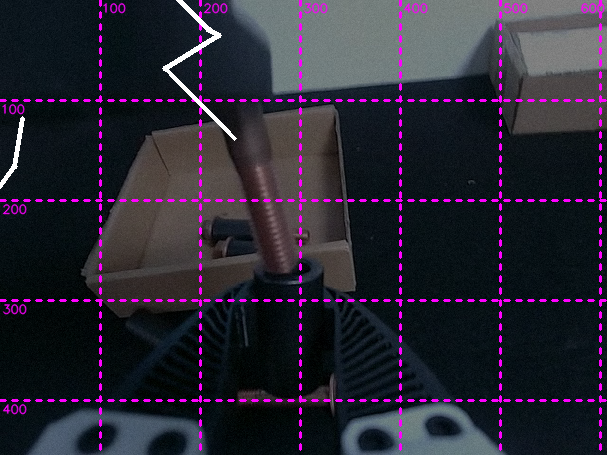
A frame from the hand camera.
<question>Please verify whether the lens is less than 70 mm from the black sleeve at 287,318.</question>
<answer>No</answer>
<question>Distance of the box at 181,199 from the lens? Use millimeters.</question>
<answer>361 mm</answer>
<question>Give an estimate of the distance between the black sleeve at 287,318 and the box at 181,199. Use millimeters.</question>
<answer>267 mm</answer>
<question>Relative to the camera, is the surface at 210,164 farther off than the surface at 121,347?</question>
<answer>Yes</answer>
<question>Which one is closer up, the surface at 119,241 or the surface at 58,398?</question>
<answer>The surface at 58,398</answer>
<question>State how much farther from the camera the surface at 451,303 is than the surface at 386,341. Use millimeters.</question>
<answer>146 mm</answer>
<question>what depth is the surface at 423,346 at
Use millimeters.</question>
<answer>233 mm</answer>
